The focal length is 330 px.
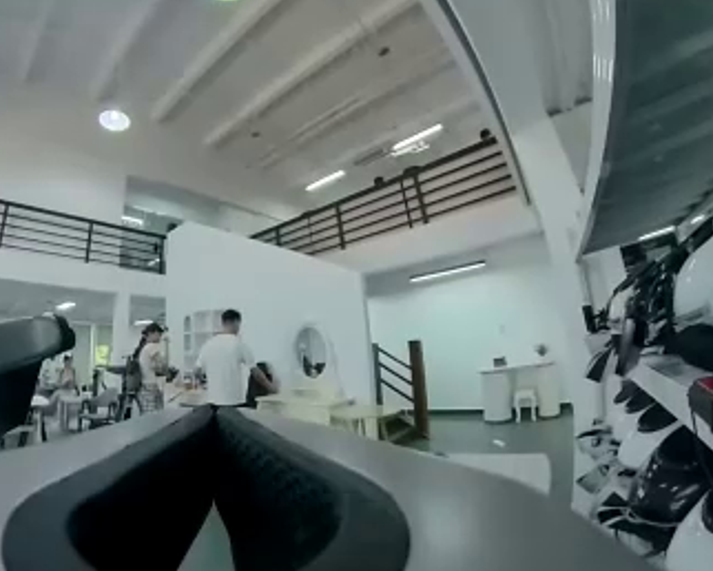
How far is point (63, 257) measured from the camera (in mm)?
3997

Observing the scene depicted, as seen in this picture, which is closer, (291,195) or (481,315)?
(481,315)

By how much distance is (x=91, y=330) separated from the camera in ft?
21.368

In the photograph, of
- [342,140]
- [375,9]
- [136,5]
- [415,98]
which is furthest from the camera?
[342,140]

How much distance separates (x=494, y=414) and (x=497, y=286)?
185.0cm

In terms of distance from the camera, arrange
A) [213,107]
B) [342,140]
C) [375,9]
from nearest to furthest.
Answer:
[375,9], [213,107], [342,140]

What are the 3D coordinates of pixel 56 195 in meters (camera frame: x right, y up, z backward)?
(-5.058, 1.523, -4.054)

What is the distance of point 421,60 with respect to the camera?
5.965m

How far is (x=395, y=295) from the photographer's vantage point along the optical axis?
6289 millimetres

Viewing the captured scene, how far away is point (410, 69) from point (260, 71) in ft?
9.721

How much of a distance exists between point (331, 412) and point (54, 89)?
729.8 cm

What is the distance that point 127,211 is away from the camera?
6.078 metres

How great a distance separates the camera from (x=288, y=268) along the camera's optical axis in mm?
4109

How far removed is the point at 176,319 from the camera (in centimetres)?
514.6

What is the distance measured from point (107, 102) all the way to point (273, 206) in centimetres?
499.1

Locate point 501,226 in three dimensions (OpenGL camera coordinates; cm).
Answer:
(186.7, 69.9, -443.8)

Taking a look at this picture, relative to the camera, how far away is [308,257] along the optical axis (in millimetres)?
3994

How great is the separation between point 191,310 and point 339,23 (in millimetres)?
5588

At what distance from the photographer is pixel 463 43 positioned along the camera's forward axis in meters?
1.615

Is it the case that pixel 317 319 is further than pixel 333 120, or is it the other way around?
pixel 333 120

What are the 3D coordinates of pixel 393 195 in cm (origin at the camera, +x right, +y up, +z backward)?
(60.9, 138.1, -537.4)

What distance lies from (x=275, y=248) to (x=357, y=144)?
514.3cm

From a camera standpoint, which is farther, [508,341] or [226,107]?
[226,107]
